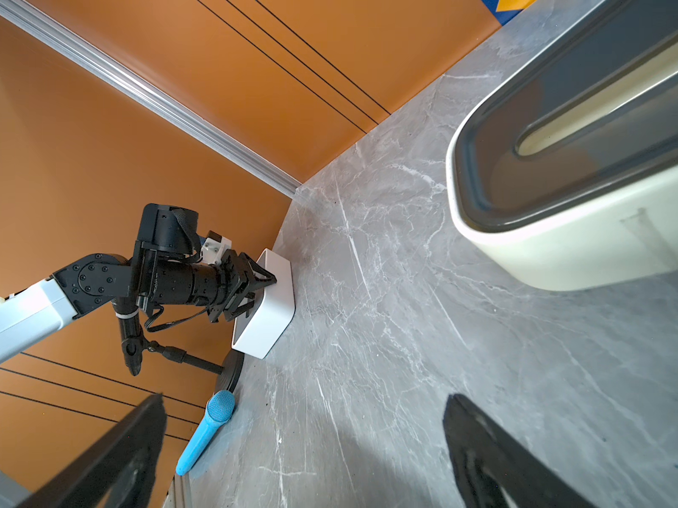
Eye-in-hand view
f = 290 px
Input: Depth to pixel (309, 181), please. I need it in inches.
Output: 30.8
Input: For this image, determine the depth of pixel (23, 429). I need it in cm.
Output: 51.3
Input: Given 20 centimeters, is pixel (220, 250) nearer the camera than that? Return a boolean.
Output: False
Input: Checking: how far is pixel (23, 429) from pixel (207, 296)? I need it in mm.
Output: 540
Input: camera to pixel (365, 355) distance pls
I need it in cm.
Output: 30.4
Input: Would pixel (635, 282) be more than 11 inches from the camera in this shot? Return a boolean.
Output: False
